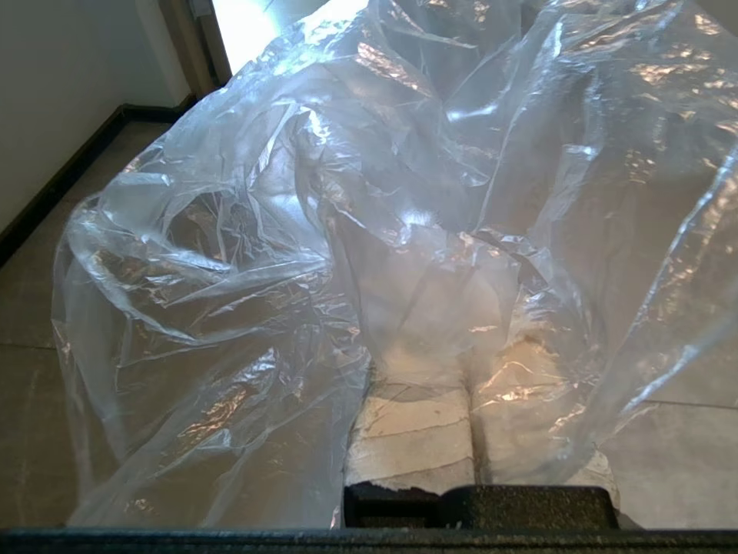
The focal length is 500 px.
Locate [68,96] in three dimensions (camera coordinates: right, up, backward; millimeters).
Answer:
(-718, 434, -1253)

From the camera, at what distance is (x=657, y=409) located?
0.749 meters

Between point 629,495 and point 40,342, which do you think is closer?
point 629,495

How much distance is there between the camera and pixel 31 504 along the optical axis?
2.459 feet

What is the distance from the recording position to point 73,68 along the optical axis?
4.139 feet

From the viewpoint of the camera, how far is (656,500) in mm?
663

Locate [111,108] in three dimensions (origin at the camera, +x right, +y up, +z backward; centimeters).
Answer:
(-69.2, 45.7, -140.4)

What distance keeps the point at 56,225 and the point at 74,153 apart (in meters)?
0.236

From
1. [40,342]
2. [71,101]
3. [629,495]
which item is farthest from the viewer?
[71,101]

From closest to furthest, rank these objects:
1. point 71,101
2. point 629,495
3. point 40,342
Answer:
point 629,495 → point 40,342 → point 71,101

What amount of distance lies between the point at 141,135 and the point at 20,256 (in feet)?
1.534

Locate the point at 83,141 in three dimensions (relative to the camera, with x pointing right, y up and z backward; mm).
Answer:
(-714, 339, -1308)

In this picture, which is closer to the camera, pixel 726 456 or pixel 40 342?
pixel 726 456

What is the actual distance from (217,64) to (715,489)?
156.1cm

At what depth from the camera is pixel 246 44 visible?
147.1 cm

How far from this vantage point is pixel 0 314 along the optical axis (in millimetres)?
1002

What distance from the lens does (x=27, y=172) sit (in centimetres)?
115.8

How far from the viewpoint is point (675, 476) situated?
681mm

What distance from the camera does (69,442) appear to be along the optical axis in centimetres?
81.0

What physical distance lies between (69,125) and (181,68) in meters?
0.324

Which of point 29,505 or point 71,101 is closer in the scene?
point 29,505

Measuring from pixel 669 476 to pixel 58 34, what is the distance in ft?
5.005

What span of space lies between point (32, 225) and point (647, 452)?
4.291 feet
